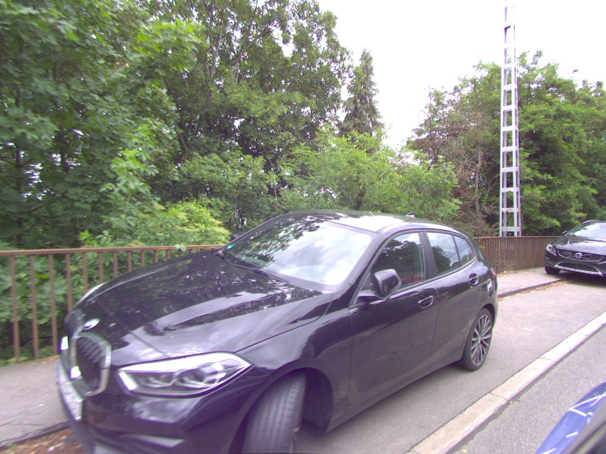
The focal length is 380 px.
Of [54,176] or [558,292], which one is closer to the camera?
[54,176]

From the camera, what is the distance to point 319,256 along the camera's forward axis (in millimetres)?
4253

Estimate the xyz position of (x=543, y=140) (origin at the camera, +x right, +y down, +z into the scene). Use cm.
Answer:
(1079, -374, 1761)

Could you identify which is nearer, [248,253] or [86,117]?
[248,253]

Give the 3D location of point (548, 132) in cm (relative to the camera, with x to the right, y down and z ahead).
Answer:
(1030, -383, 1651)

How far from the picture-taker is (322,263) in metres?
4.08

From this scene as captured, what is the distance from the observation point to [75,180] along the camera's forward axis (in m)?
5.08

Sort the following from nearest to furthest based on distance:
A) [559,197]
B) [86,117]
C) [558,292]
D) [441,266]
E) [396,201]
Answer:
[441,266] → [86,117] → [558,292] → [396,201] → [559,197]

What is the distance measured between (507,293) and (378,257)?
5.18 meters

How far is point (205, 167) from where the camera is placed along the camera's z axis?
11126 mm

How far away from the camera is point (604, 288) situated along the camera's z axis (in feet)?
29.2

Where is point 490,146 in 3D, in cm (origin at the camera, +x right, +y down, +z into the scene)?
(879, -363, 1824)

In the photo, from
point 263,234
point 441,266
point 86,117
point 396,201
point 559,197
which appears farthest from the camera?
point 559,197

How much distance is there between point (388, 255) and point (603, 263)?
8672 mm

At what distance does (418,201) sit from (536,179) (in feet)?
32.4

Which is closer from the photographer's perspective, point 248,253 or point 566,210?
point 248,253

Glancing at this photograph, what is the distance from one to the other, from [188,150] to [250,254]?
11.1m

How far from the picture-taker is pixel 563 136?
18141mm

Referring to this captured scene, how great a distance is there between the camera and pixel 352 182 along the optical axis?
11923 mm

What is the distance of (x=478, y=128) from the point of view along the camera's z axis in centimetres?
1522

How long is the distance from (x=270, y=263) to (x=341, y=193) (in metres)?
7.61

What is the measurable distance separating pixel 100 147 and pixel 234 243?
3142mm

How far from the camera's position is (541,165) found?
17.4 m
